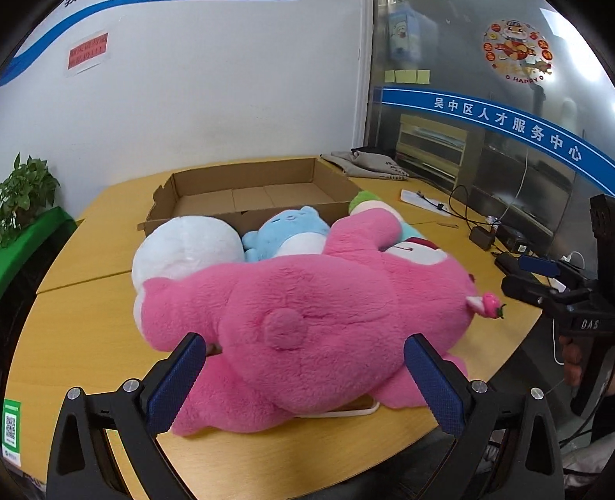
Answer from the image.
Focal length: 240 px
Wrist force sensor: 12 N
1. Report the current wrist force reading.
12 N
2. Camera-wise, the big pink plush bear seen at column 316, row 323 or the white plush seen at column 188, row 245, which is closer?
big pink plush bear
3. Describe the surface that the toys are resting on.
They are resting on a yellowish, wood-toned table with a curved edge.
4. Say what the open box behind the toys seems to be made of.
It seems to be made of brown cardboard.
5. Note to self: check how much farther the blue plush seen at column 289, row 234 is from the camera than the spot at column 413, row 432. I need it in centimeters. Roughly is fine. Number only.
14
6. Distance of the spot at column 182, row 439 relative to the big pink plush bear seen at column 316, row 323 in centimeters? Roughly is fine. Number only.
20
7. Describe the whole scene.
A large pink plush toy lies on a table in front of several other soft toys and an open box. Cables and a folded grey cloth are further back, near a glass partition with a blue banner of Chinese text. A leafy green plant stands at the left, and the dark jaws of a gripper reach in from the bottom.
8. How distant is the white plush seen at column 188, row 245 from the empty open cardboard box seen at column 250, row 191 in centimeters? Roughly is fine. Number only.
45
